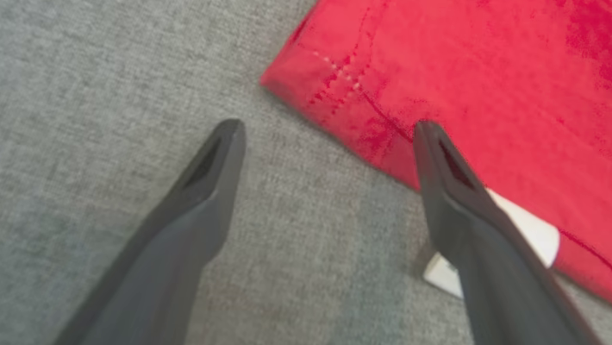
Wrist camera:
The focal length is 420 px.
range to the spot at pixel (81, 35): 9.5 centimetres.
depth to the spot at pixel (581, 136): 12.9 centimetres.
less depth (the spot at pixel (465, 143) vs the spot at pixel (71, 212)): The spot at pixel (71, 212).
viewer distance to the spot at pixel (508, 8): 12.9 centimetres.
range to the spot at pixel (608, 4): 13.0 centimetres.
estimated depth of the spot at pixel (315, 150): 10.7 centimetres.
